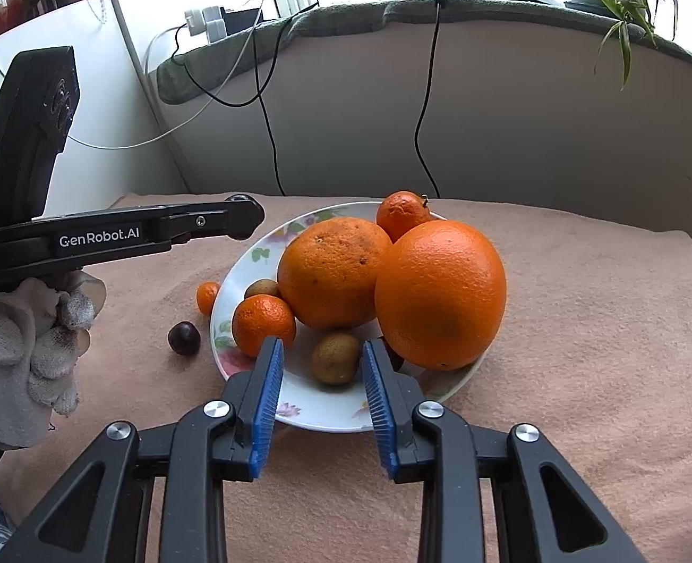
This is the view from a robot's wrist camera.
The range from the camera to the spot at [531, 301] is 201 mm.
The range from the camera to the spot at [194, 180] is 590 mm.
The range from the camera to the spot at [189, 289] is 267 mm.
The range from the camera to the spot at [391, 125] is 387 mm.
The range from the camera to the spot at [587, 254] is 215 mm.
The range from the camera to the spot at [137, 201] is 439 mm.
